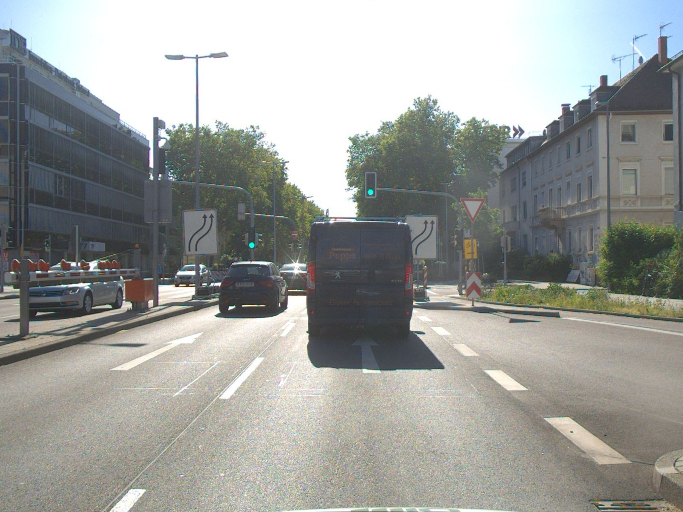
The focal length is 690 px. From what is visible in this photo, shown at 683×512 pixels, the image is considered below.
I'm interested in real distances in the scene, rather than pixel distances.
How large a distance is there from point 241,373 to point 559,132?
186ft

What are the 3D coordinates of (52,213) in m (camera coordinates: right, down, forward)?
(-25.28, -3.56, 61.43)

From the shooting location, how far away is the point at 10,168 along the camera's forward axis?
56376mm

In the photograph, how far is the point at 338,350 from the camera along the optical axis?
1175 centimetres

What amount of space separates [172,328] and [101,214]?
62.0 meters

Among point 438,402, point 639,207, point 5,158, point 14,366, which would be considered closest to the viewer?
point 438,402

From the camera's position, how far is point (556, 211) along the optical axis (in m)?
56.0

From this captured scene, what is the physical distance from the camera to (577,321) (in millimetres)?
15843

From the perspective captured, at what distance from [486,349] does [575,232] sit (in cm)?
4466

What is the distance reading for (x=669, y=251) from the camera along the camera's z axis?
95.8ft

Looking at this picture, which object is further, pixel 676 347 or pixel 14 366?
pixel 676 347

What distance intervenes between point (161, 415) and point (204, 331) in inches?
322

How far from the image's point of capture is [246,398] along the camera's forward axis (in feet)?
24.8

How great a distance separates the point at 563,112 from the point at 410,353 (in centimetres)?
6688

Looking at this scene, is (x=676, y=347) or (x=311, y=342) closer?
(x=676, y=347)

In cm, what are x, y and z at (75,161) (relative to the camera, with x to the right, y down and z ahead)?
(-2534, -864, 6674)

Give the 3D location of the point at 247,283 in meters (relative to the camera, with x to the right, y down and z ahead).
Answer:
(-2.57, 0.73, 19.10)

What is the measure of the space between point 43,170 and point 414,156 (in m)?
36.7

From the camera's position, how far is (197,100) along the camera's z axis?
83.6 ft

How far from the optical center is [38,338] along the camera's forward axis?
12059mm

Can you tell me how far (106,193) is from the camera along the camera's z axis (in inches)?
2939

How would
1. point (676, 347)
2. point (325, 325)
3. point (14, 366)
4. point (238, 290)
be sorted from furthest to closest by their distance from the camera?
1. point (238, 290)
2. point (325, 325)
3. point (676, 347)
4. point (14, 366)

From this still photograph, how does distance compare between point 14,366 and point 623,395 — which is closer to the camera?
point 623,395
